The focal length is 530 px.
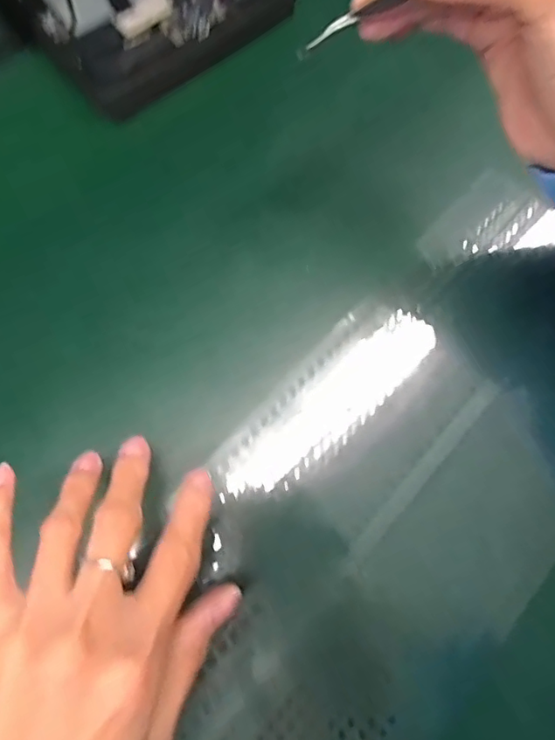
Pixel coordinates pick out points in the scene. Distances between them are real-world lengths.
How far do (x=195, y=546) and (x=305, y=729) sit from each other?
6.99 inches

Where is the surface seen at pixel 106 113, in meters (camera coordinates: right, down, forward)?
(-0.106, -0.159, 0.309)

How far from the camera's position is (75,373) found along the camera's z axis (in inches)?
21.15

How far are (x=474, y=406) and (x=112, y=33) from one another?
0.297 m

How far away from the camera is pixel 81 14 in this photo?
1.001 feet

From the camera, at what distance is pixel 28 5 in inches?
12.10

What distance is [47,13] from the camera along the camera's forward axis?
0.988ft

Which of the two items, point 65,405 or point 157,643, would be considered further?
point 65,405

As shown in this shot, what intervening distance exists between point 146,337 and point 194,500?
373 millimetres

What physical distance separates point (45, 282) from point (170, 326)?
0.437ft

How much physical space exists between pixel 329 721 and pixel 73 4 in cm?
44.6

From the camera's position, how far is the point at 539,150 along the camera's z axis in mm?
220

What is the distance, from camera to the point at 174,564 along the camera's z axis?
7.30 inches

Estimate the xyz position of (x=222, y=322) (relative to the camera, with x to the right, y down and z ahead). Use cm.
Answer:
(-6.2, -5.2, 56.8)

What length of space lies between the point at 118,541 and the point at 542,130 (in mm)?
221

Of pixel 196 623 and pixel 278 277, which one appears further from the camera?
pixel 278 277

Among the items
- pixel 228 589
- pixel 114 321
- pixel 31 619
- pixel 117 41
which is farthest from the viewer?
pixel 114 321

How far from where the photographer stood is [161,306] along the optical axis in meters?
0.541

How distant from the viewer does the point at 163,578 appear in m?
0.181

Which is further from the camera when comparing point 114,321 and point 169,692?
point 114,321

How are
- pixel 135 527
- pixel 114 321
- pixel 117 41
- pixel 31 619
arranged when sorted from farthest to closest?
pixel 114 321 > pixel 117 41 > pixel 135 527 > pixel 31 619

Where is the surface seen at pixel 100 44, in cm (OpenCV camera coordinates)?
(-10.7, -19.7, 29.8)

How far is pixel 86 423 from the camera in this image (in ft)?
1.836
